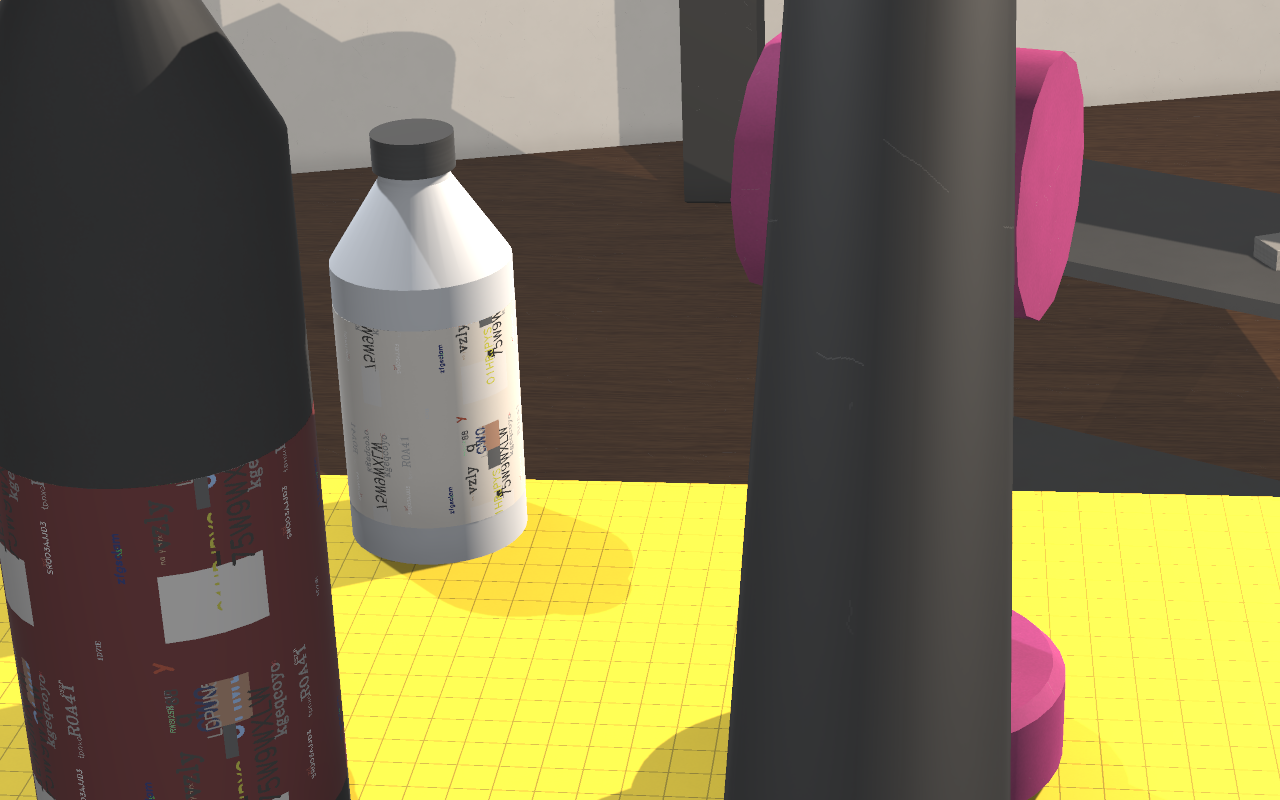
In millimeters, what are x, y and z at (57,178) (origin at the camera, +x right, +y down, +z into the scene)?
(-140, -53, 602)

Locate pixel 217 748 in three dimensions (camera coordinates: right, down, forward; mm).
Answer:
(-113, 93, 668)

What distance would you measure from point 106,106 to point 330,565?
34.7cm

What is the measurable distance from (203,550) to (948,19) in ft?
0.760

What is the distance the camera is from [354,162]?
4113 millimetres

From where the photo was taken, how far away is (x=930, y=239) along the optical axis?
1.827ft

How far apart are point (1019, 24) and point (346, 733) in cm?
354.9

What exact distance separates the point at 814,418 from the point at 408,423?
38.2 cm

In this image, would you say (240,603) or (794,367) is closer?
(794,367)

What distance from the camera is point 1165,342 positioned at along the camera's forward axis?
3.350 metres

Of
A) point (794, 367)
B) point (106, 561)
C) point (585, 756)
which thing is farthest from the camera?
point (585, 756)

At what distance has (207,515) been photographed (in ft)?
2.106

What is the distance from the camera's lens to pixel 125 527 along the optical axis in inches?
25.09

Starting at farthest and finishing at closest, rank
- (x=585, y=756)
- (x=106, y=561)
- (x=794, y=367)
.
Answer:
(x=585, y=756), (x=106, y=561), (x=794, y=367)

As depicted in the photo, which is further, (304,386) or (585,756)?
(585,756)

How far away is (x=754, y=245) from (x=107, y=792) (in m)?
0.233

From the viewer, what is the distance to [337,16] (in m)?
4.011

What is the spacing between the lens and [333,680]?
701 millimetres

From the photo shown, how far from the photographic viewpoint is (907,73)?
1.910ft

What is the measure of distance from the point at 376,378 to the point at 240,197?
27.8 centimetres

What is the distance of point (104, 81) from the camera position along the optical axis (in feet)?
1.980

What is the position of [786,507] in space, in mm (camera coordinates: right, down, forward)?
(31, 23, 527)
